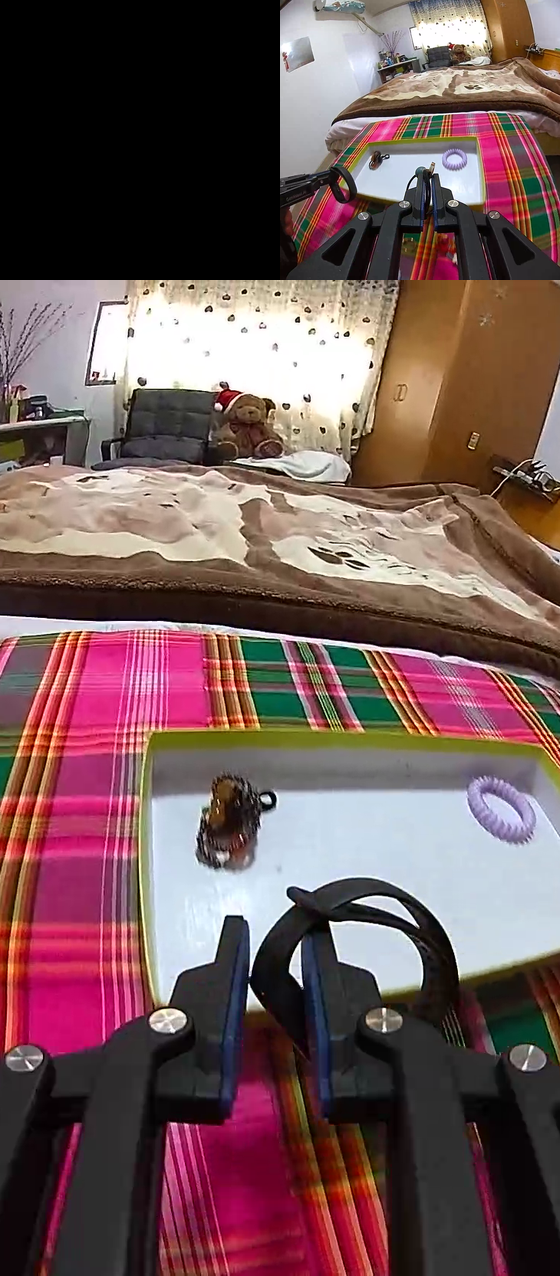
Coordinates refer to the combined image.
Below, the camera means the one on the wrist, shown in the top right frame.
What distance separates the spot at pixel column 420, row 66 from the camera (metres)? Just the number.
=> 2.324
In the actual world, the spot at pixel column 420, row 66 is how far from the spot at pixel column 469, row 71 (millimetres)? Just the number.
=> 1317
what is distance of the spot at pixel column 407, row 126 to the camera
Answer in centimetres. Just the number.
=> 42.7
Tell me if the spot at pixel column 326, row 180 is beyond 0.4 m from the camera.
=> No
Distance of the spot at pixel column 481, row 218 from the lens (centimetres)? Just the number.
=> 6.1
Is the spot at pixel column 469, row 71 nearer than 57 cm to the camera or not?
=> No
